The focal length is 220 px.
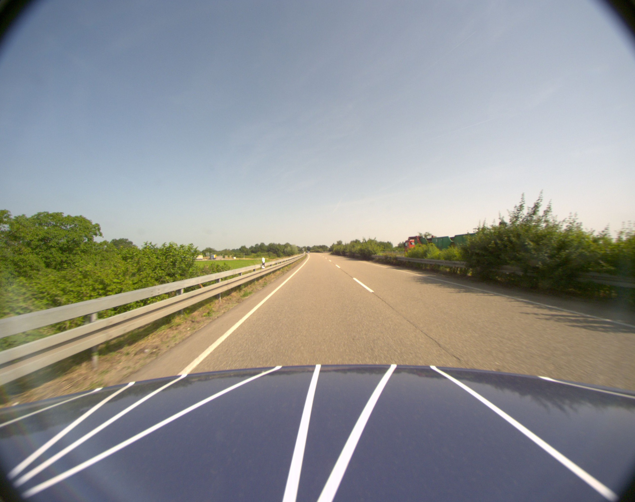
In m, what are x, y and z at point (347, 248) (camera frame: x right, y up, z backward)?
(6.98, 1.33, -54.62)

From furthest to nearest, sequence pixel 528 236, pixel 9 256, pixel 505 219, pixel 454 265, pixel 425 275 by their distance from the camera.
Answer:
pixel 9 256, pixel 425 275, pixel 454 265, pixel 505 219, pixel 528 236

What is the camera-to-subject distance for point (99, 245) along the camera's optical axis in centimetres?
5663

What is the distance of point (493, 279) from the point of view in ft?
30.0

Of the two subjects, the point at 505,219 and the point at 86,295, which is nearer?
the point at 86,295

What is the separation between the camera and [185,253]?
11.5m

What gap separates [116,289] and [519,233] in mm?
13460

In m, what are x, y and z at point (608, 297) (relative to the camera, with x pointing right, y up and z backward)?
(7.37, -1.12, -5.67)

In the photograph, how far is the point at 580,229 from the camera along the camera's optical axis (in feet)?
22.9

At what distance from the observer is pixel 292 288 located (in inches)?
408

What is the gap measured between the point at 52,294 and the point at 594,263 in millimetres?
14328

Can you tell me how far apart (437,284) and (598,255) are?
473cm

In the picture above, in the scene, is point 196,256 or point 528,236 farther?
point 196,256

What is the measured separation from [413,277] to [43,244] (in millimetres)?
63014

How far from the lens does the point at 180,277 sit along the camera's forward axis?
387 inches

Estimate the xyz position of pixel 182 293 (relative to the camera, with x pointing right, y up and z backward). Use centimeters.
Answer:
(-313, -92, -512)

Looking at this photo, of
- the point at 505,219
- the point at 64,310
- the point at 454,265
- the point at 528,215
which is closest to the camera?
the point at 64,310

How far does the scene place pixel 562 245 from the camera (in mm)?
6870

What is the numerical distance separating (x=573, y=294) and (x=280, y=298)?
29.9ft

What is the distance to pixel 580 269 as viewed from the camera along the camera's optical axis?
5.99 metres

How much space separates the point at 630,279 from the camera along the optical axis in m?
4.95

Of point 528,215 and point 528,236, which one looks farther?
point 528,215

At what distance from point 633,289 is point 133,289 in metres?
13.3
